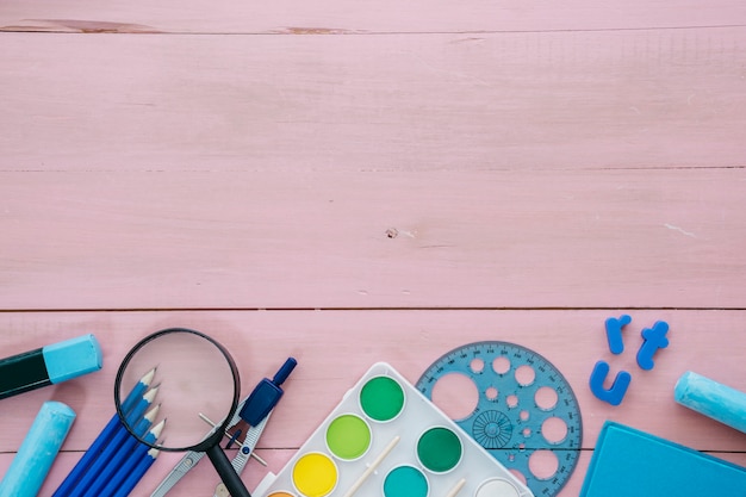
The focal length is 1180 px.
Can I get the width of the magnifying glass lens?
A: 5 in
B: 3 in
B
